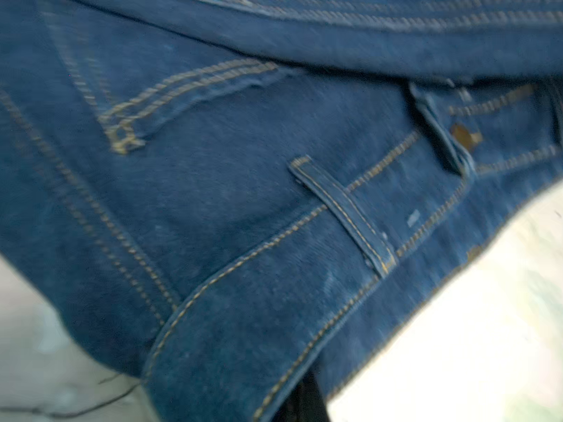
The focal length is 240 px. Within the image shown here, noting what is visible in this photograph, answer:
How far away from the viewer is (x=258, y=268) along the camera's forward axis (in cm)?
9.3

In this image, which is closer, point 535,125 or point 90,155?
point 90,155

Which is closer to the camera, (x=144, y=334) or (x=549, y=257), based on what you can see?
(x=144, y=334)

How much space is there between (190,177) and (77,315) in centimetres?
6.6

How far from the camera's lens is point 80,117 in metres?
0.113

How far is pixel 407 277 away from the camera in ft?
0.379

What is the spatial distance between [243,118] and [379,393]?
137 mm

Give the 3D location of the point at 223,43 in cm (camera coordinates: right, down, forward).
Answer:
(-2.9, -8.0, 13.0)

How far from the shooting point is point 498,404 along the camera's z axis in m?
0.106

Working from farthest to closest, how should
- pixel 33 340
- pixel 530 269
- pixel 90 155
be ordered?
pixel 530 269
pixel 90 155
pixel 33 340

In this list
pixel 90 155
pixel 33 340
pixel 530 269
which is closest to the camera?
pixel 33 340

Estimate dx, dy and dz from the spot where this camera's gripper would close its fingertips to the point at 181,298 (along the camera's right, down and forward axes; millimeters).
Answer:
(-44, -25, 5)

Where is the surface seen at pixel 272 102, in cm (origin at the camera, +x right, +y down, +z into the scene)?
(-0.4, -5.2, 12.7)

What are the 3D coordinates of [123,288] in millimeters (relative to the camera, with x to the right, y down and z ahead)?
(-63, 29, 96)

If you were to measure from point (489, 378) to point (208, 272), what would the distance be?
0.487ft

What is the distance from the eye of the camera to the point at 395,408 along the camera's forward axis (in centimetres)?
9.8

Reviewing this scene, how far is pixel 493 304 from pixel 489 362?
0.029 m

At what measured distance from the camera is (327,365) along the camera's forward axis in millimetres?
93

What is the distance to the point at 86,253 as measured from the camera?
99 mm

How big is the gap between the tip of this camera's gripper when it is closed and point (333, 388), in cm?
2.1

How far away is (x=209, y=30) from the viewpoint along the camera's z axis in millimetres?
129

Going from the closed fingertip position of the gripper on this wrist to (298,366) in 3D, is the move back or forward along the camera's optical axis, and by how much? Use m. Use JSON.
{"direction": "back", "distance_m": 0.018}

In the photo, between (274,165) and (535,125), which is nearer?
(274,165)

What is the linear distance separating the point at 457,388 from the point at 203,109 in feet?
0.586

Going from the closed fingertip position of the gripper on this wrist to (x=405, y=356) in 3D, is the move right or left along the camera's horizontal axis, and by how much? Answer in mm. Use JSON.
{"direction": "right", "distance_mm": 56}

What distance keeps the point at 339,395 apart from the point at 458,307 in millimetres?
77

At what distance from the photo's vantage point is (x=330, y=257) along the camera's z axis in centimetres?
9.7
